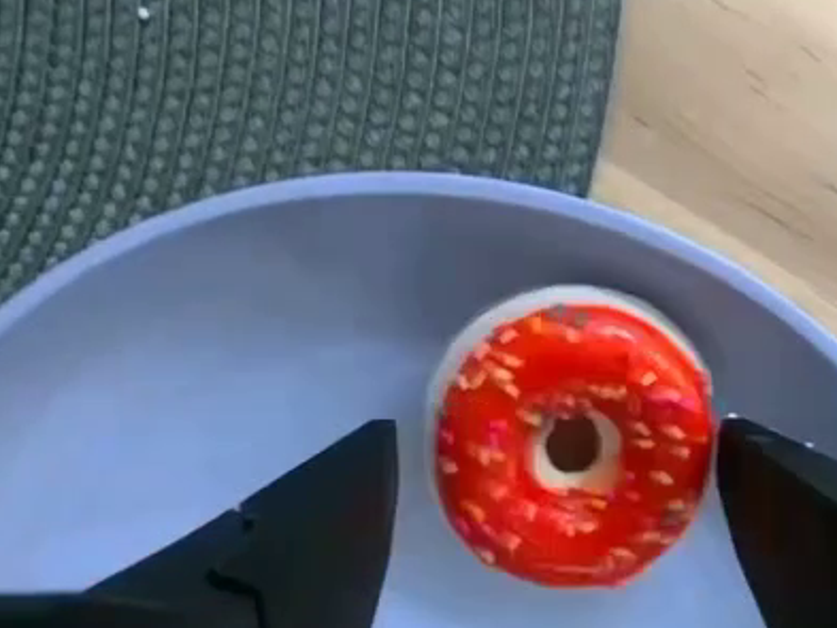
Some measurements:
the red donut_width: 4 cm.
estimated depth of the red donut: 11 cm.
